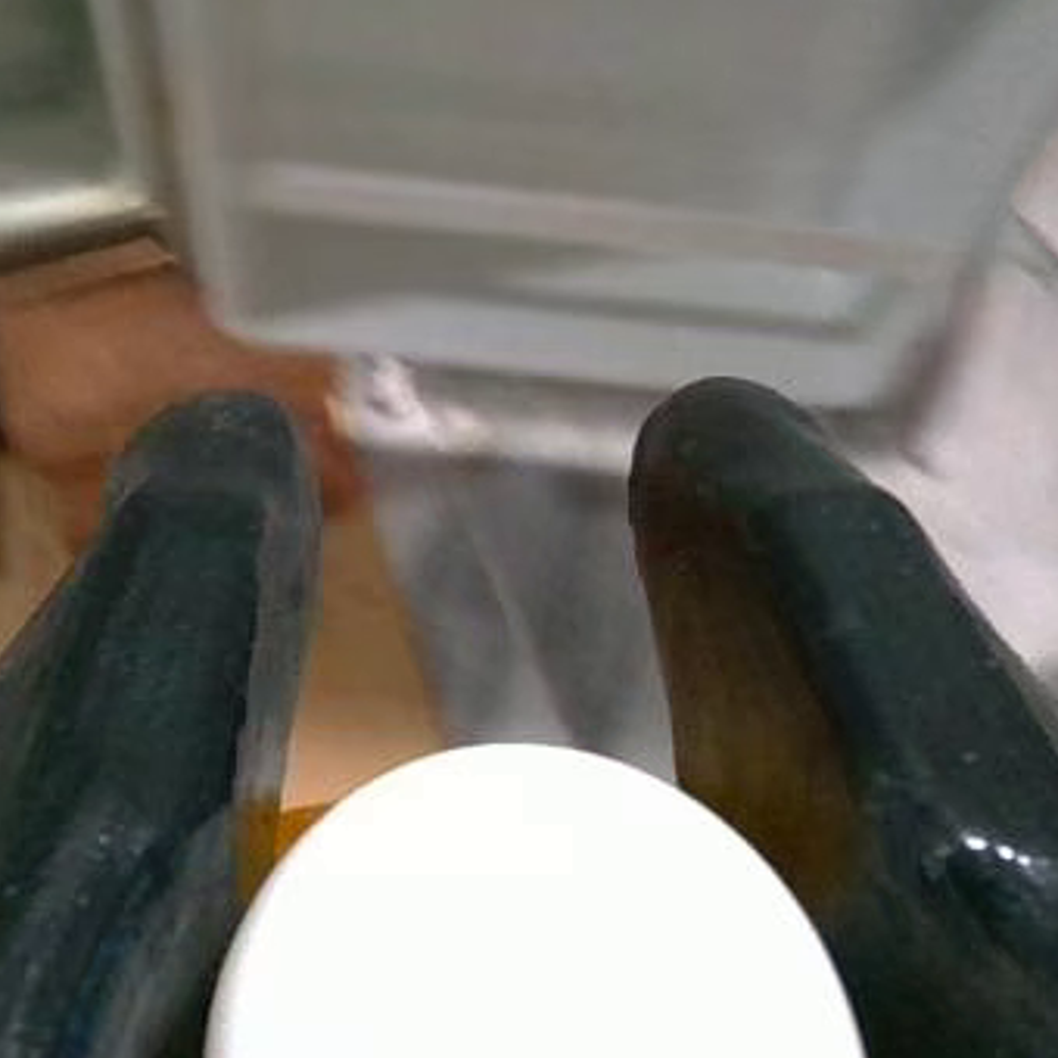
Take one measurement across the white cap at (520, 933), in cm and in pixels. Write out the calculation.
Actual span ≈ 2.7 cm
Opposite edges: (244, 933), (813, 933)
Span in pixels = 813 - 244 = 569 px
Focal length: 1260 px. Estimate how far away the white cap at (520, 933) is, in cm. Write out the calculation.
Depth = focal length · actual span / span in pixels = 1260 · 2.7 / 569 = 6.0 cm
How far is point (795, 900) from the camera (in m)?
0.060
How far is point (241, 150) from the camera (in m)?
0.566
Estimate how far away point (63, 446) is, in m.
0.766
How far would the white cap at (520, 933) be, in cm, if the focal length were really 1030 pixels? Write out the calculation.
Depth = focal length · actual span / span in pixels = 1030 · 2.7 / 569 = 4.9 cm
